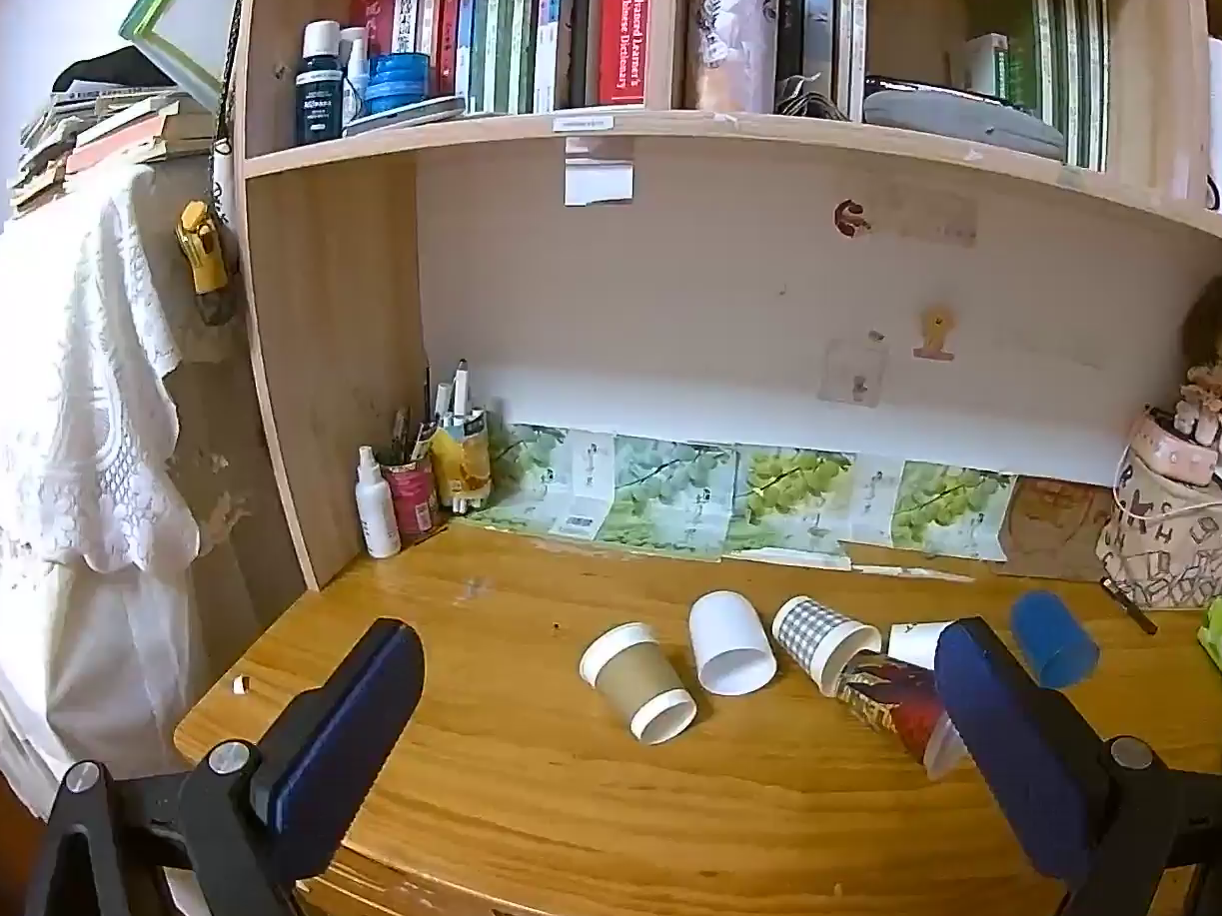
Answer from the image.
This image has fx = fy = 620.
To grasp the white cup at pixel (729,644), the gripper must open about 6.5 cm.
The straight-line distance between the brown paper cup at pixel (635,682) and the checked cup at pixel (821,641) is 15.9 cm.
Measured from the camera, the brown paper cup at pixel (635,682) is 44.0 cm away.
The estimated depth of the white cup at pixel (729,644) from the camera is 48.4 cm.
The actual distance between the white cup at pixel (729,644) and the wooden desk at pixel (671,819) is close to 15.4 cm.
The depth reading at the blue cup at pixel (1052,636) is 49.0 cm.
